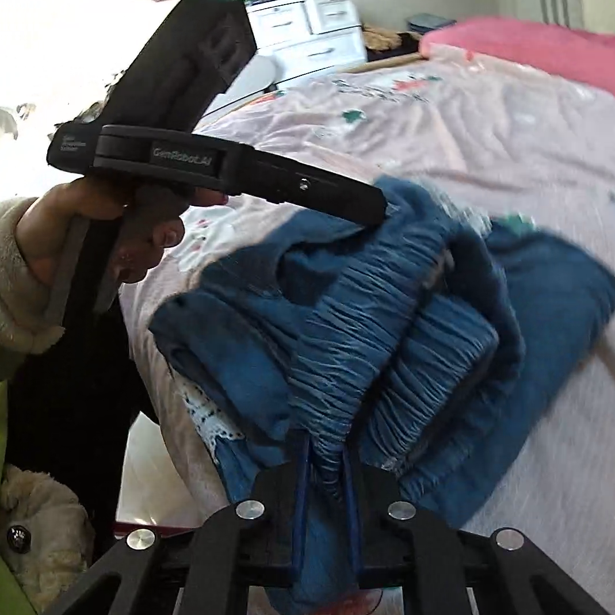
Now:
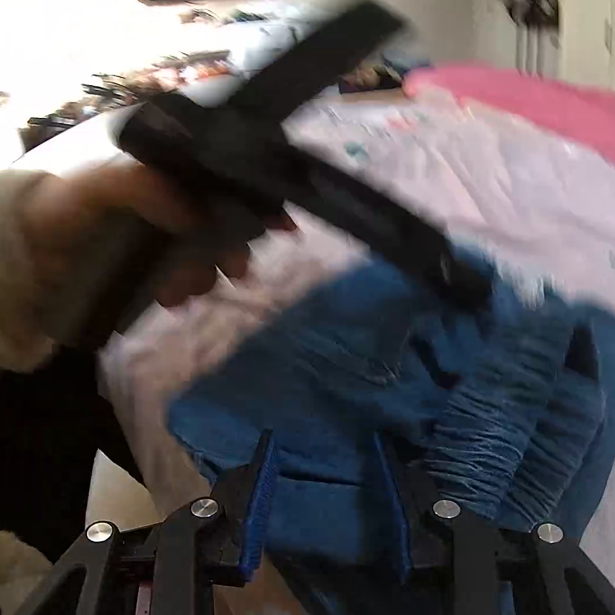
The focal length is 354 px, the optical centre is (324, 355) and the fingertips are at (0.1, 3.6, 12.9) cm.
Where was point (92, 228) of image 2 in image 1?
[62, 233]
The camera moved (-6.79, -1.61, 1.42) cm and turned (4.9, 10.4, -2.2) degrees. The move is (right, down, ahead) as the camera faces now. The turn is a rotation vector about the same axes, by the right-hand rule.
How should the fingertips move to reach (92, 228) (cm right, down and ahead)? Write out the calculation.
Same point in image 1: (62, 233)
Lens distortion: too large to triangulate
Depth by eye ≈ 12.1 cm
Right of the camera ≈ -10.0 cm
Down from the camera ≈ -5.5 cm
From the fingertips = (right, down, depth) - fingertips = (-10.0, -5.5, 12.1) - (0.1, 3.6, 12.9) = (-10.1, -9.1, -0.8) cm
Would closing now pinch that exact spot? no
